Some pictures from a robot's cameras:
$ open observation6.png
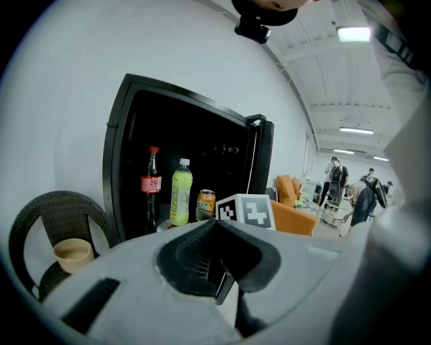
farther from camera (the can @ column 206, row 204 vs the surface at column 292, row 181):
The surface at column 292, row 181
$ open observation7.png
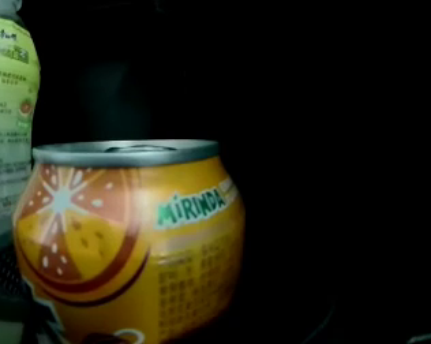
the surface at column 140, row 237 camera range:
5.8 centimetres
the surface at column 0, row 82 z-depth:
5.0 centimetres
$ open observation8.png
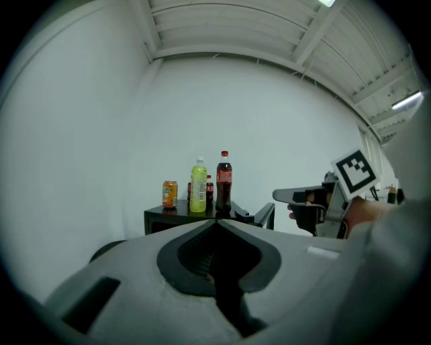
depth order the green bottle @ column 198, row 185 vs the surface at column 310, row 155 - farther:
The surface at column 310, row 155
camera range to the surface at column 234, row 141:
76.7 centimetres
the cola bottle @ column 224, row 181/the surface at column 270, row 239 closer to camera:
The surface at column 270, row 239
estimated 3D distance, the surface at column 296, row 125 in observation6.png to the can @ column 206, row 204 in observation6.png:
243.9 centimetres
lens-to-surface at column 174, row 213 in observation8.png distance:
33.8 centimetres
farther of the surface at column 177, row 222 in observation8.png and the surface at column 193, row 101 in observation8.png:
The surface at column 193, row 101 in observation8.png
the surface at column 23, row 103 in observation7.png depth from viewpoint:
6.5 centimetres
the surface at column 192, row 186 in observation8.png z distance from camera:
39.0 centimetres
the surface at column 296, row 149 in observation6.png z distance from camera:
187.7 centimetres
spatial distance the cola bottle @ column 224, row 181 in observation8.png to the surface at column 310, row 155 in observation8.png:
100.3 centimetres
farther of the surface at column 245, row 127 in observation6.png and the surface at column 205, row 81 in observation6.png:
The surface at column 205, row 81 in observation6.png
